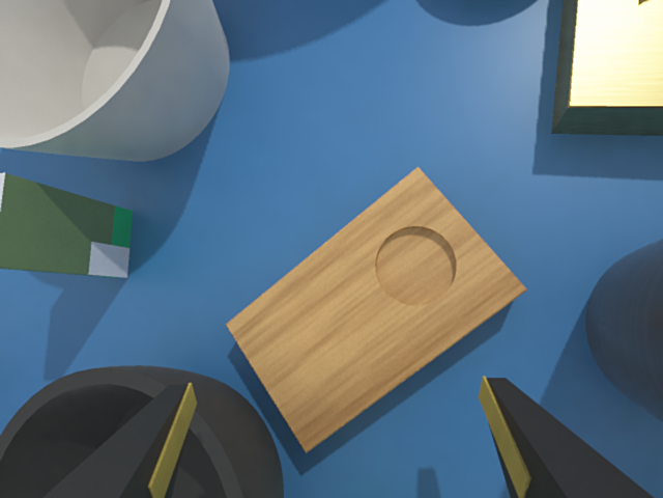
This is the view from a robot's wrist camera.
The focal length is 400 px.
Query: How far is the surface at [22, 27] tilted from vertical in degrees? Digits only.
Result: 15
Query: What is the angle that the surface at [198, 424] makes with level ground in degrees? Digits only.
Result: 1
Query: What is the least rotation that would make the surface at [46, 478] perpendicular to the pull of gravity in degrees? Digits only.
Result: 79
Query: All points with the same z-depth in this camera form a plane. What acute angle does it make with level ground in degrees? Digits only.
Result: 17
